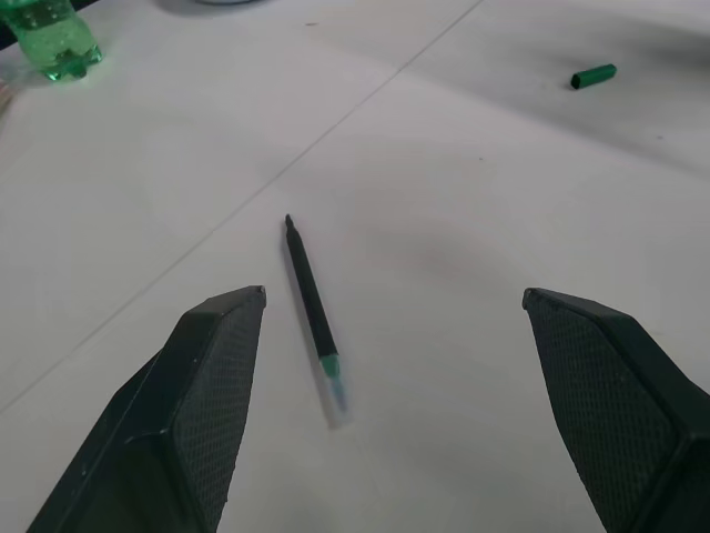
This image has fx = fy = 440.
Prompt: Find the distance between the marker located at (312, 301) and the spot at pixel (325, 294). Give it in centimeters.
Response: 1.0 centimeters

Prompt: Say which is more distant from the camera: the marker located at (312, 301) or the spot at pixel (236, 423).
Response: the marker located at (312, 301)

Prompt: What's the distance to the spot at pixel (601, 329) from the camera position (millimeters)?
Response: 73 millimeters

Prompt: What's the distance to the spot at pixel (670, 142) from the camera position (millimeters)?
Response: 274 millimeters

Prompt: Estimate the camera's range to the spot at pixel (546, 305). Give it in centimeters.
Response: 9.3 centimeters

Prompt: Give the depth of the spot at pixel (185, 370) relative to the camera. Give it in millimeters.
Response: 64 millimeters

